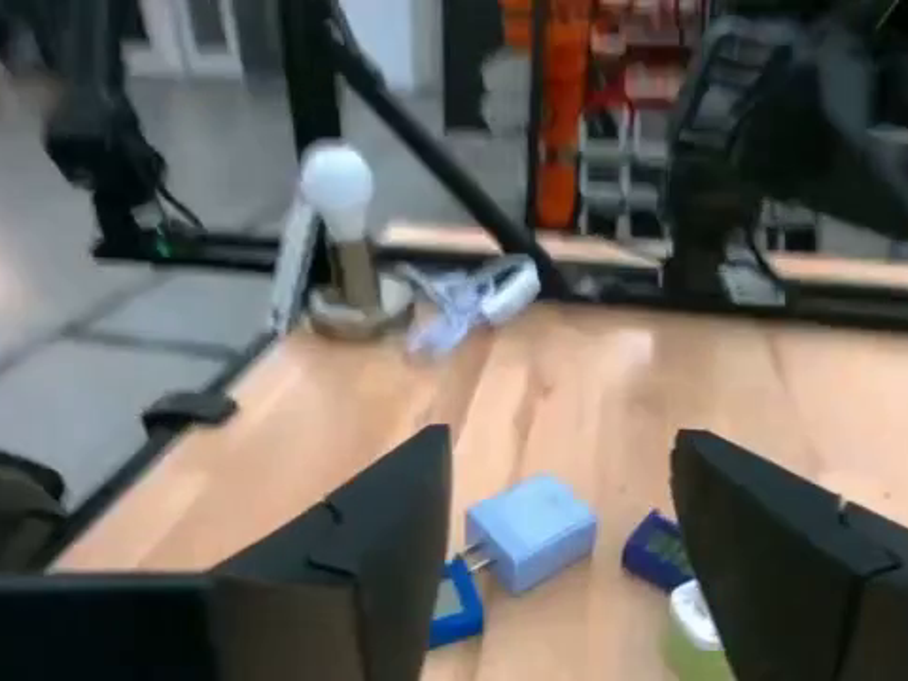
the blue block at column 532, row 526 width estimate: 6 cm
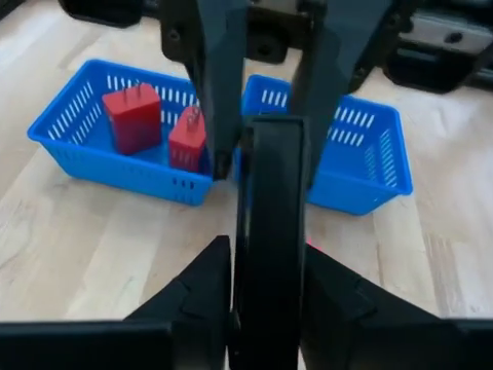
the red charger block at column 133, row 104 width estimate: 4 cm
